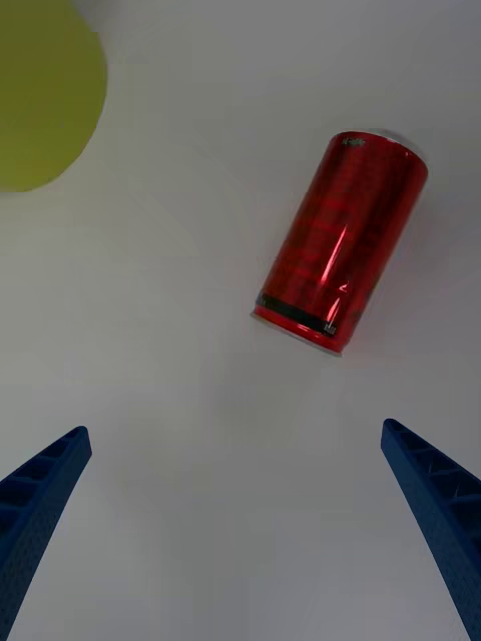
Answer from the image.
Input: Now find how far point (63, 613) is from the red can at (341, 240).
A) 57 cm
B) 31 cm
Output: B
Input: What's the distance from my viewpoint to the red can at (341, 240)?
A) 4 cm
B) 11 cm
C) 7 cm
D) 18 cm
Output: D
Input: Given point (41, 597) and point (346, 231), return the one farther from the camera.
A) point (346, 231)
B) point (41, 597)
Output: B
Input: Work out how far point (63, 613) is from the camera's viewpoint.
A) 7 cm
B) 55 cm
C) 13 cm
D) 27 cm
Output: D
